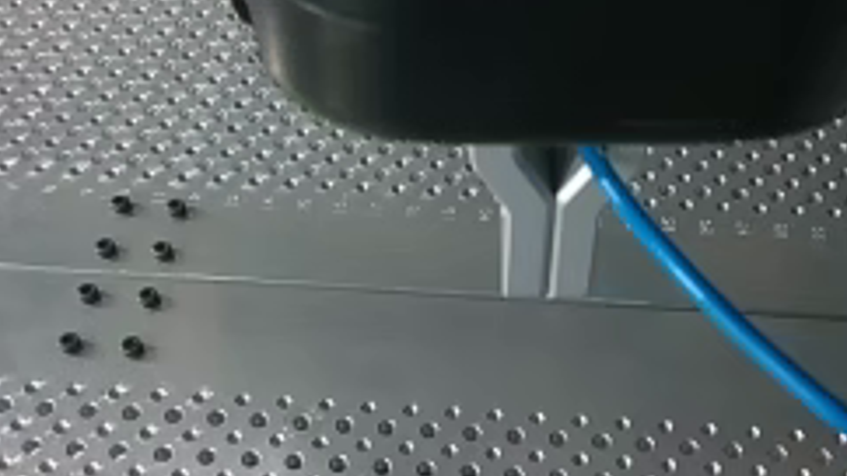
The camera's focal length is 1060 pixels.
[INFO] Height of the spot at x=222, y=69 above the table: 0.0 centimeters
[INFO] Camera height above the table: 43.8 centimeters
